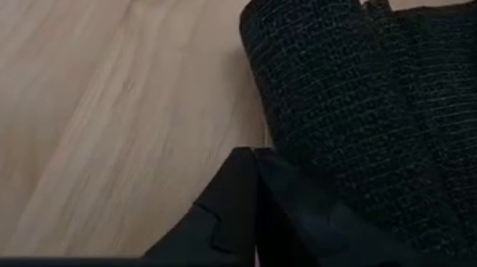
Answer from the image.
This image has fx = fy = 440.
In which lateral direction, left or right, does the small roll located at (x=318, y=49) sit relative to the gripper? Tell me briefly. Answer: Right, I think.
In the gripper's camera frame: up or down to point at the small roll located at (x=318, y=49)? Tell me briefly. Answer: Move up in the image.
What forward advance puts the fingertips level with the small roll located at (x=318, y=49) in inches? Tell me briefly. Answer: Roughly 0.9 inches ahead of the tips.
